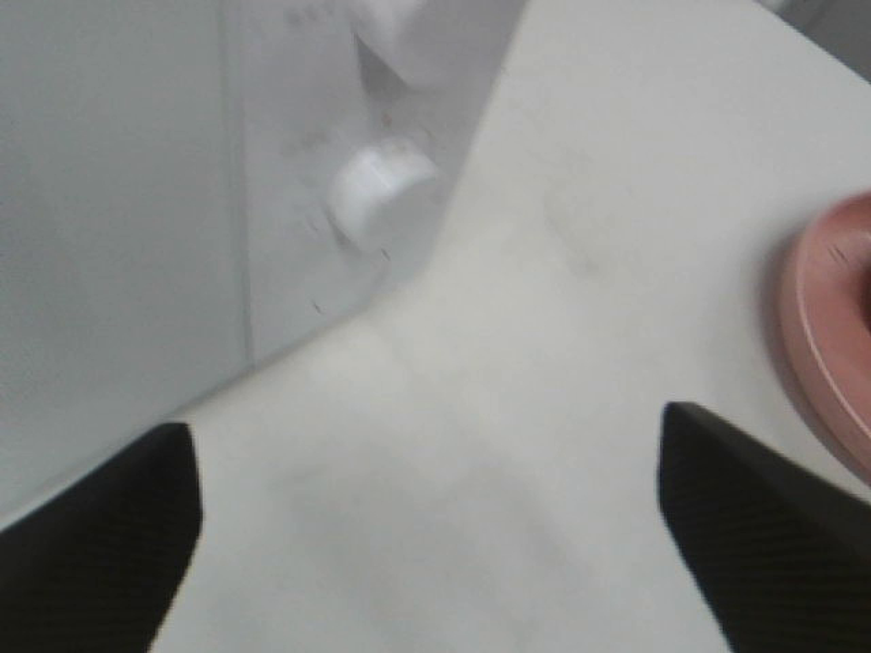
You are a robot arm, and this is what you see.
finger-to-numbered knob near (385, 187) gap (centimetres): 11.0
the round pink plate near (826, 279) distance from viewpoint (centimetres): 38.4
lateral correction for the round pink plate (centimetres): right by 22.7
